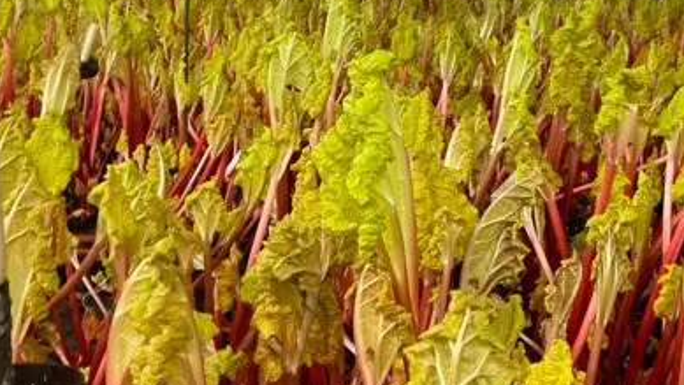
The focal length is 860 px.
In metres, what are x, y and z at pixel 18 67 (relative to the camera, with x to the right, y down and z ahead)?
(-0.79, -0.30, 2.11)

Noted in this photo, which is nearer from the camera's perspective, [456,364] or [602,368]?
[456,364]

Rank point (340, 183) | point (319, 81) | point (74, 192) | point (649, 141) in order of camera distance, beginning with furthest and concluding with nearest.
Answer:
point (74, 192), point (649, 141), point (319, 81), point (340, 183)

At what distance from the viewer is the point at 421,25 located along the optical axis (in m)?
2.28

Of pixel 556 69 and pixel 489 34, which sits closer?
pixel 556 69

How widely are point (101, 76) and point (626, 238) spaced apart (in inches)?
60.3

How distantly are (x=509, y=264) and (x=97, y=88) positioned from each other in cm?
140

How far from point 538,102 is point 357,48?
0.41 meters

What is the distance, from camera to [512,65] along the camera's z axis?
1154 millimetres

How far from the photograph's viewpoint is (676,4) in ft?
9.58

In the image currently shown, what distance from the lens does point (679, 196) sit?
36.7 inches

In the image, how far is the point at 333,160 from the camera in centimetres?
71

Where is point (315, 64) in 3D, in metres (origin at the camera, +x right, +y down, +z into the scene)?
(-0.04, -0.20, 1.32)

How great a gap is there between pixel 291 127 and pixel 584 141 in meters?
0.51

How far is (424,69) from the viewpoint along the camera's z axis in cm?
199

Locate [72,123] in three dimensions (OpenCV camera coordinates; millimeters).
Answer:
(-633, -162, 2040)

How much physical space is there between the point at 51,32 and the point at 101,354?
65.2 inches

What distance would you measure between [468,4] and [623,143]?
7.25 ft

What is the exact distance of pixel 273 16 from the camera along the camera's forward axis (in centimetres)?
221

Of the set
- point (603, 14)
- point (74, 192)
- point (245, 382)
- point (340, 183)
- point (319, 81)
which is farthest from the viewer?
point (603, 14)

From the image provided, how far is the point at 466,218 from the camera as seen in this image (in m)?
0.79

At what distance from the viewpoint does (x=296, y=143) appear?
4.06ft

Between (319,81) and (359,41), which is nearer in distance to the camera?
(319,81)
